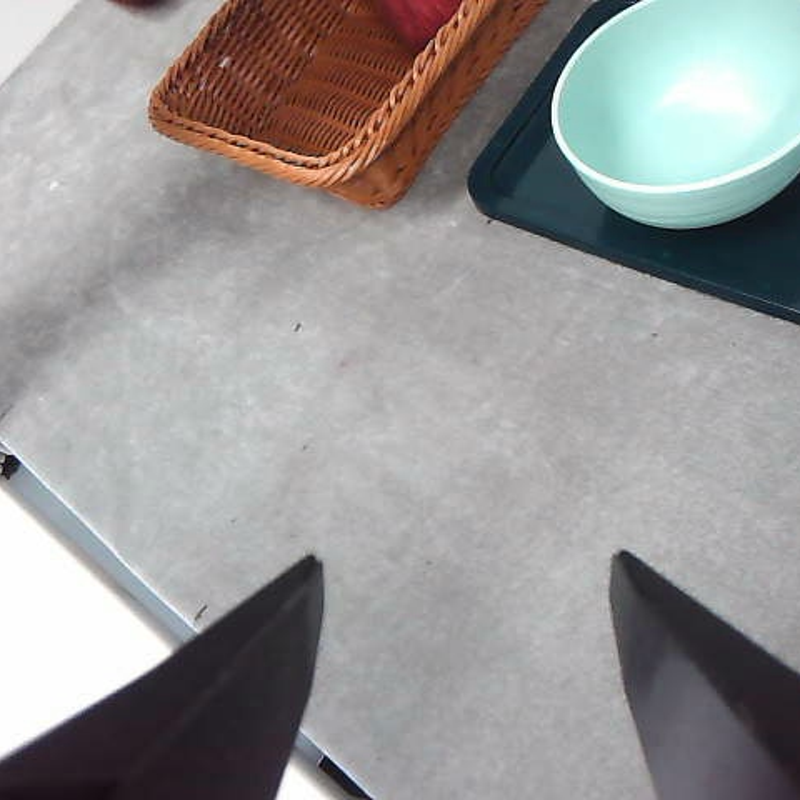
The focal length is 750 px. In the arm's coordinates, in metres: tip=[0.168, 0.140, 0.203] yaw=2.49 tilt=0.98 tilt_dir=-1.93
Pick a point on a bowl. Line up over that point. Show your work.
Bowl: pixel (699, 104)
Spot straight below the gripper: (664, 733)
Gap right in the image ~ 0.058 m
Gap up in the image ~ 0.280 m
Image right, in the arm's axes = (cos(yaw), sin(yaw)) = (cos(2.49), sin(2.49)) = (-0.795, 0.606)
Image up, in the arm's axes = (-sin(yaw), cos(yaw)) = (-0.606, -0.795)
Move = gap right * image right + gap up * image up = 0.058 * (-0.795, 0.606) + 0.280 * (-0.606, -0.795) = (-0.216, -0.187) m
Goal = tip + move = (0.168, 0.140) + (-0.216, -0.187) = (-0.048, -0.047) m
Distance to move = sqrt((-0.216)**2 + (-0.187)**2) = 0.286 m
Lined up already (within 0.02 m)? 0.286 >= 0.02, so no
